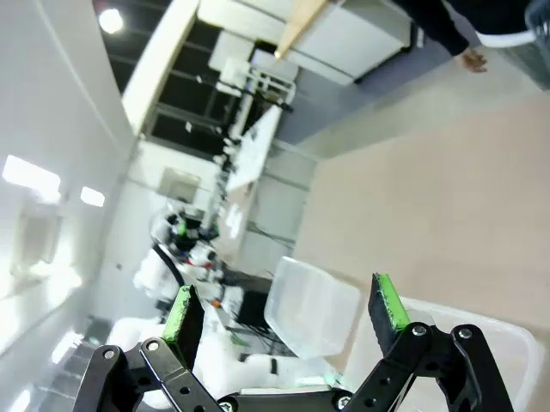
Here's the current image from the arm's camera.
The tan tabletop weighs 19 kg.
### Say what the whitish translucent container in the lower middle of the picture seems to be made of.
Plastic.

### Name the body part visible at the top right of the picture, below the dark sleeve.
A person's hand.

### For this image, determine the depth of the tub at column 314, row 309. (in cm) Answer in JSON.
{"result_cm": 85.2}

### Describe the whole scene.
A black gripper with green-tipped fingers is held over a pale tan tabletop with translucent white plastic containers on it. Behind it is a bright indoor workspace with white walls, cluttered equipment and ceiling lights, seen at a tilt. Part of a person in dark clothing is visible at the top right.

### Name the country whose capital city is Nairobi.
Nairobi is the capital of Kenya.

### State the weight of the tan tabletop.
The tan tabletop weighs 19 kg.

